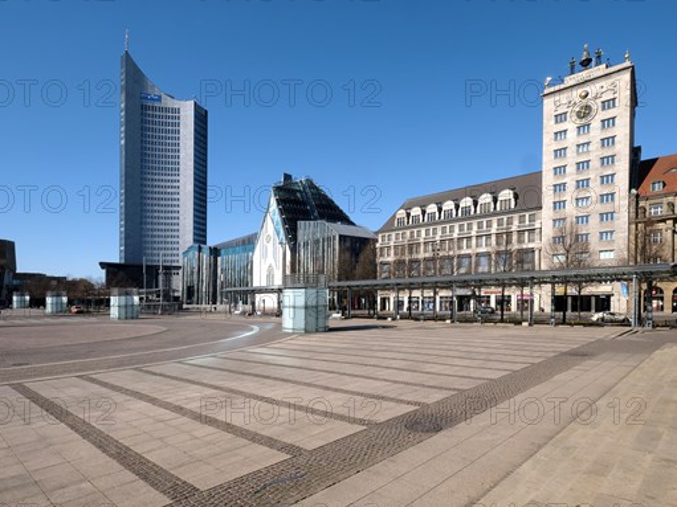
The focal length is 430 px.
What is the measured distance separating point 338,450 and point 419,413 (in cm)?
271

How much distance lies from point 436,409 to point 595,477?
3.76 meters

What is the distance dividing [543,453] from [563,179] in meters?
69.8

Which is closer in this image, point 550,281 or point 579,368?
point 579,368

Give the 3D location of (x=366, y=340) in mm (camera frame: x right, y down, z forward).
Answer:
(1560, 4946, 24474)

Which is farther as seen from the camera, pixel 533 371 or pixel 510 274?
pixel 510 274

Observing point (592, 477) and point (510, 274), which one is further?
point (510, 274)

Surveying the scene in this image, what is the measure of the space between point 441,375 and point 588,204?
62246mm

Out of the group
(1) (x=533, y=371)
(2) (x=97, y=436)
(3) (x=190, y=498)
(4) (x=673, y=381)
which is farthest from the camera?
(1) (x=533, y=371)

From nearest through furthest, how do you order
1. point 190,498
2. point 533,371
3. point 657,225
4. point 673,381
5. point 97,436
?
point 190,498 → point 97,436 → point 673,381 → point 533,371 → point 657,225

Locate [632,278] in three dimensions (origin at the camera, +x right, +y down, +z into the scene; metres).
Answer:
(21.59, 1.85, 32.15)

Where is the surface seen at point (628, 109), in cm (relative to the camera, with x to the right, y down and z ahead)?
(4089, -2036, 6133)

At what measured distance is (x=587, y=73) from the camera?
66.1m

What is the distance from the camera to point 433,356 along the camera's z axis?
57.9 ft

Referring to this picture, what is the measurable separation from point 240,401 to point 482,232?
228 ft

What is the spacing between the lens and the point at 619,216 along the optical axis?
202 feet

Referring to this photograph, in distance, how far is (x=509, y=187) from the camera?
76275 mm

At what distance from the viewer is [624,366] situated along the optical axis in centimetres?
1476

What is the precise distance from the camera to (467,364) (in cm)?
1560

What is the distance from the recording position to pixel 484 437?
24.2 ft

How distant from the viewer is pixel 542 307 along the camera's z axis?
221 feet

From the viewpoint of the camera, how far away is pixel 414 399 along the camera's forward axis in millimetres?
10224

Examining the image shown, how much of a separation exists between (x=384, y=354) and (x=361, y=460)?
12311 millimetres
